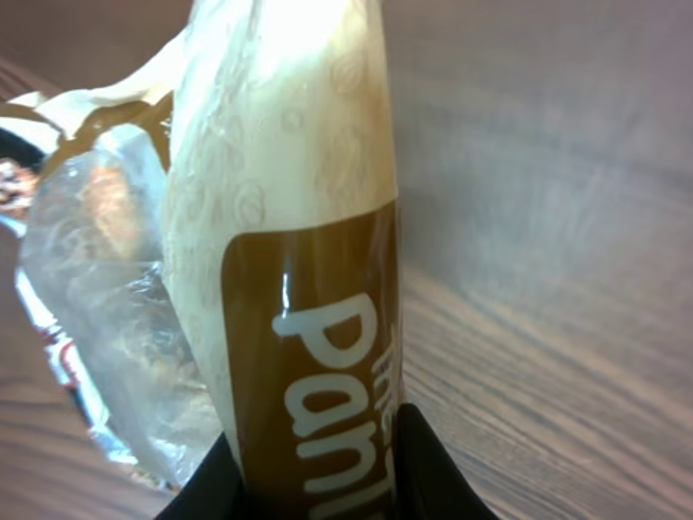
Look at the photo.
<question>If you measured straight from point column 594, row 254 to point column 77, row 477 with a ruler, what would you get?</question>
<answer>That's roughly 0.292 metres.</answer>
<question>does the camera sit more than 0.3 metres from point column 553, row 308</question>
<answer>Nope</answer>
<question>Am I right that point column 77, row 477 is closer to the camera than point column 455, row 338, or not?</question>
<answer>Nope</answer>
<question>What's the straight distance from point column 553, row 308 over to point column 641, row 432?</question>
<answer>It comes to 0.067 metres.</answer>
